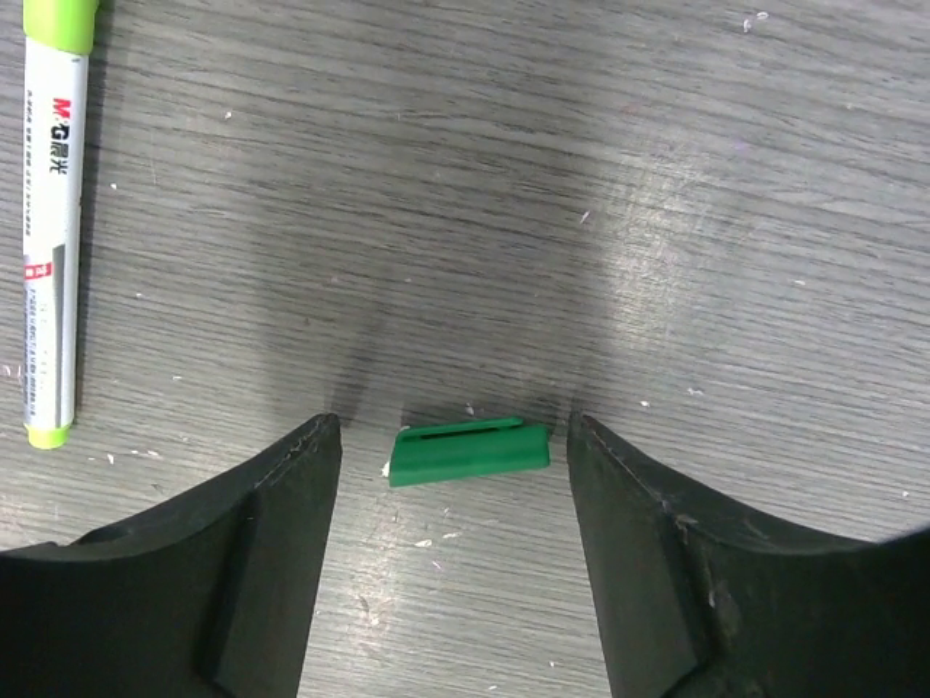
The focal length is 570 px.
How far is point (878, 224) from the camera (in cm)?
12.4
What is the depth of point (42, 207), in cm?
12.0
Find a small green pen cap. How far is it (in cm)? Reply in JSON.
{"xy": [468, 452], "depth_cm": 14.4}
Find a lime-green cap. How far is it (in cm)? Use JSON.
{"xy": [60, 23], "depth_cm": 10.5}
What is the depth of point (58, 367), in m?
0.140
